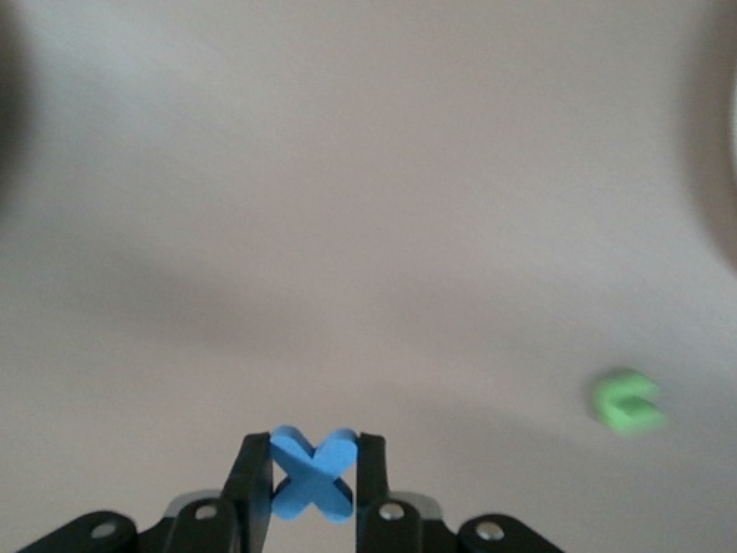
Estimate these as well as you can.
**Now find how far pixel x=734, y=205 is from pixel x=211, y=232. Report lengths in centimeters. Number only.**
24

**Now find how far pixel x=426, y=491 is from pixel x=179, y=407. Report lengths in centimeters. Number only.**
13

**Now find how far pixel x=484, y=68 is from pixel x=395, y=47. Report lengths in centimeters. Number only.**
4

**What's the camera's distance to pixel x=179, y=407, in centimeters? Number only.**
28

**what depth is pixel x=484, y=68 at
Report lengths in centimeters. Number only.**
25

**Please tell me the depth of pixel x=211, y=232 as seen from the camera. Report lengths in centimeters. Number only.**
26

